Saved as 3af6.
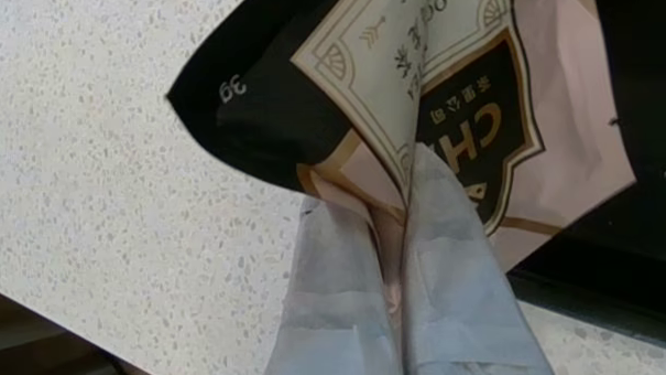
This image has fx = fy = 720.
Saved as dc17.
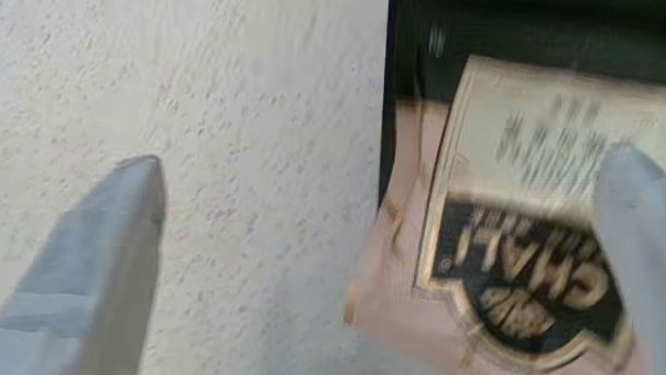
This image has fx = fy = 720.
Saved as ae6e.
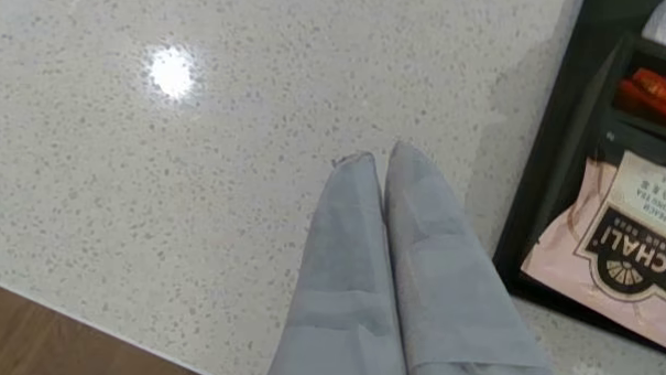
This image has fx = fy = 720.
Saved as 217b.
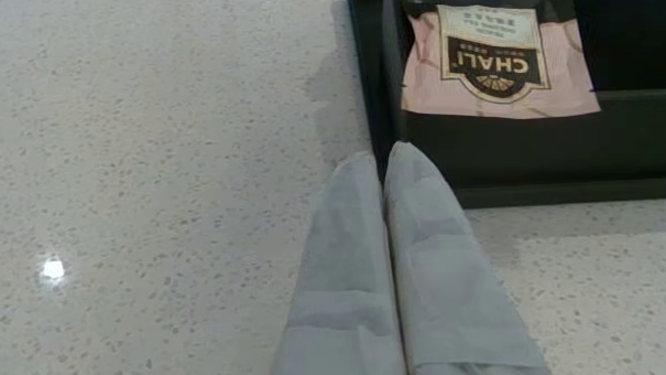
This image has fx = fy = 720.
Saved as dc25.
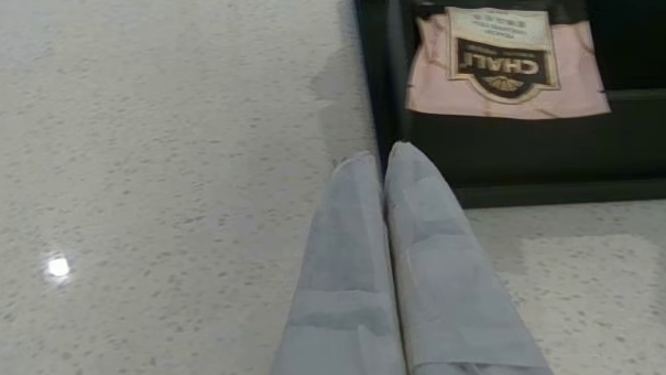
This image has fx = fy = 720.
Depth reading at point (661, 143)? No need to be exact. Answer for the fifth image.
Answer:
35 centimetres
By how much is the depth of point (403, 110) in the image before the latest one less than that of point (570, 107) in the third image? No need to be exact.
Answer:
11 centimetres
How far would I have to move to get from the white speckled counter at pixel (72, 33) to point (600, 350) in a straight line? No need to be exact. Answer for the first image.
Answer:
27 centimetres
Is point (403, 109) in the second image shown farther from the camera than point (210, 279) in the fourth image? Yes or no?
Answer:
No
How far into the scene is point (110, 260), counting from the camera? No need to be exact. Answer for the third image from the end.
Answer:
42 centimetres
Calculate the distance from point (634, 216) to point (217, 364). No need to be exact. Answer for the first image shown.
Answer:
18 centimetres
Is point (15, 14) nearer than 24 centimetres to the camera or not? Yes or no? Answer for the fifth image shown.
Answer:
No
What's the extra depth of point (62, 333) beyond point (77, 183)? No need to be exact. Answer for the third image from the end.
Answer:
77 centimetres
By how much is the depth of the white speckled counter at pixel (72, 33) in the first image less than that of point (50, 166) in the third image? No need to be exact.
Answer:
9 centimetres
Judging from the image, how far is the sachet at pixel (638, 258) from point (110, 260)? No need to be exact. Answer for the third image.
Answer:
29 centimetres
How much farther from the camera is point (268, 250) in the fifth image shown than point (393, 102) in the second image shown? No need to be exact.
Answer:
18 centimetres
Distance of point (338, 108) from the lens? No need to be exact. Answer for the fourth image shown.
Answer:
44 centimetres
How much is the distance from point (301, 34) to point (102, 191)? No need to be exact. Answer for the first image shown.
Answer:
26 centimetres
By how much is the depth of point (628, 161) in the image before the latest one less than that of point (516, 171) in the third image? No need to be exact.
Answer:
8 centimetres
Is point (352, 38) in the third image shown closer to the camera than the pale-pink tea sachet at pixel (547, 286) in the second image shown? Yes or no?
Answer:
No
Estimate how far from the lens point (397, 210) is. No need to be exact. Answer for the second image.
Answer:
18 centimetres
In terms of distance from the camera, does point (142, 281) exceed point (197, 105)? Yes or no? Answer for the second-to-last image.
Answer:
No
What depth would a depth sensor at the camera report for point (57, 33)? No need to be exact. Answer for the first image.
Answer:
35 centimetres
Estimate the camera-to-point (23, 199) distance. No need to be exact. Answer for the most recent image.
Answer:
38 centimetres
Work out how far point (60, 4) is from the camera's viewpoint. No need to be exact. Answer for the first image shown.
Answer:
35 centimetres
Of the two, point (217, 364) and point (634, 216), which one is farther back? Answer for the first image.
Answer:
Point (217, 364)
